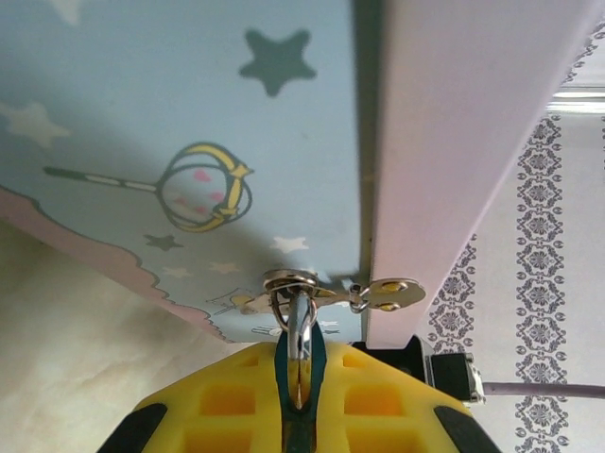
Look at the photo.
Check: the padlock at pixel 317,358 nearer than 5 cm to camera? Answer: nope
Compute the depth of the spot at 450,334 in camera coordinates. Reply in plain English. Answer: Roughly 61.1 cm.
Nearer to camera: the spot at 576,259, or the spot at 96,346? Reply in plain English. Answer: The spot at 96,346 is closer to the camera.
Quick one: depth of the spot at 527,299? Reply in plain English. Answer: Estimated at 60.2 cm.
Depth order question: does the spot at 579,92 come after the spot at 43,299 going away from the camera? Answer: yep
